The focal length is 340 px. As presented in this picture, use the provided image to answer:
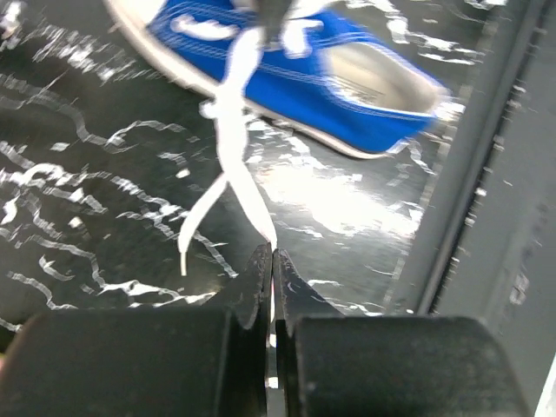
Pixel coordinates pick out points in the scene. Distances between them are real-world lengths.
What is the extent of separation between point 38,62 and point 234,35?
0.157m

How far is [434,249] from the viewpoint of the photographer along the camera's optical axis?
0.296 m

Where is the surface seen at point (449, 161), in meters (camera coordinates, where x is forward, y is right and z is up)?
(0.295, 0.149, 0.044)

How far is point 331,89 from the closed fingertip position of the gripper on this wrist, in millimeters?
124

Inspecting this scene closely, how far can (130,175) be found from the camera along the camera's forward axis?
0.867ft

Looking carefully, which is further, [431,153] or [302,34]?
[431,153]

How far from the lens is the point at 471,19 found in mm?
296

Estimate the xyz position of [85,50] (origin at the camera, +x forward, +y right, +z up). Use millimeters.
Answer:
(261, -151, 125)

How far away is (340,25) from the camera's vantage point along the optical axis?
216mm

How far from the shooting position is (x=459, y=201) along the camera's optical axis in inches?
11.80

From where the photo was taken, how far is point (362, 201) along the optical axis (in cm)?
28.5

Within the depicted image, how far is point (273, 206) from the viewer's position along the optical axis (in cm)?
27.6

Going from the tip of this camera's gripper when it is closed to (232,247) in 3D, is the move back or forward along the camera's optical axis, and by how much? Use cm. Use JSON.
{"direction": "forward", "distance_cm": 12.3}

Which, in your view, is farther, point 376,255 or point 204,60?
point 376,255

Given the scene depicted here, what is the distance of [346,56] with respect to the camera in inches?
9.70

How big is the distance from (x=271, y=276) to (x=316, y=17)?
18.0 centimetres

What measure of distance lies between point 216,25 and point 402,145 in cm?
17.4

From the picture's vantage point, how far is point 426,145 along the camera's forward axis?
11.45 inches

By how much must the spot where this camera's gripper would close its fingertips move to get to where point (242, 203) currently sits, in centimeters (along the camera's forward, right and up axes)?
(12.4, -2.7, 2.6)

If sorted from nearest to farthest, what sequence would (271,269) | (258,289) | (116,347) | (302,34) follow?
(116,347) → (258,289) → (271,269) → (302,34)

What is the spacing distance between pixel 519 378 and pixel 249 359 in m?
0.347

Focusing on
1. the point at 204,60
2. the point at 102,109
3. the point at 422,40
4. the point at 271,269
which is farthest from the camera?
the point at 422,40

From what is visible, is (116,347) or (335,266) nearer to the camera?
(116,347)

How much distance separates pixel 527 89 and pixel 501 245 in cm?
14.2

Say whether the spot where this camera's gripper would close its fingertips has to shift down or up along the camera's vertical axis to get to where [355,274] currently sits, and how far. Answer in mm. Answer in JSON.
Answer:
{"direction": "down", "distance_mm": 34}

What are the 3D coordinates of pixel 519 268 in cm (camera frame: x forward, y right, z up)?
(29.5, 21.1, -5.0)

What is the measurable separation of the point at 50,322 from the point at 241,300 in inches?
2.16
